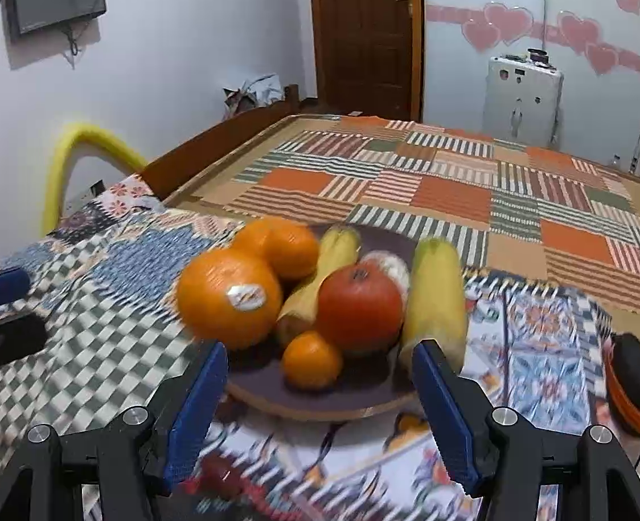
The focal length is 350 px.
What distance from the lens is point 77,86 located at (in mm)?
992

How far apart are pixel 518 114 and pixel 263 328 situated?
169.6cm

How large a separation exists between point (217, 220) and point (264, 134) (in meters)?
0.885

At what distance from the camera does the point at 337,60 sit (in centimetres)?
250.1

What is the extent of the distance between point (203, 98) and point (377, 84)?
1.422 meters

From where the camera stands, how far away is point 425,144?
1.054 metres

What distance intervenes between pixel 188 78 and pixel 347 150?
110.1cm

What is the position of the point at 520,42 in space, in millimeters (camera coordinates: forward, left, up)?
(1433, -1105, 1198)

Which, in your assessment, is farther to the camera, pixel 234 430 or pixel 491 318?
pixel 491 318

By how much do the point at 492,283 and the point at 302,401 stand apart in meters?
0.198

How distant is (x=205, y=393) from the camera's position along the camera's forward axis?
0.093 m

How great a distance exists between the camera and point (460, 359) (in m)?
0.170

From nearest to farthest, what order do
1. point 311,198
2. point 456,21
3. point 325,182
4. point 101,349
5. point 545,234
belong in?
point 101,349 < point 545,234 < point 311,198 < point 325,182 < point 456,21

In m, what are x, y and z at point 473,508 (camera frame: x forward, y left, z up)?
(0.144, -0.084, -0.135)

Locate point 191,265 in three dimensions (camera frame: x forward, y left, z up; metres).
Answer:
(0.210, 0.080, -0.003)

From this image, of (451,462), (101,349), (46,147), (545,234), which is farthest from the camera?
(46,147)

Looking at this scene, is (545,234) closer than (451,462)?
No

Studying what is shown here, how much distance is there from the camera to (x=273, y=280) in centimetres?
21.9

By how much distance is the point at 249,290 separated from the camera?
0.654ft

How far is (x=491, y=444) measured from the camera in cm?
6.7

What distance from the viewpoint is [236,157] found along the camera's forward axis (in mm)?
1049

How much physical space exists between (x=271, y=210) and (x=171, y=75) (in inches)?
47.06

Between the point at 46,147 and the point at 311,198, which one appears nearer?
the point at 311,198
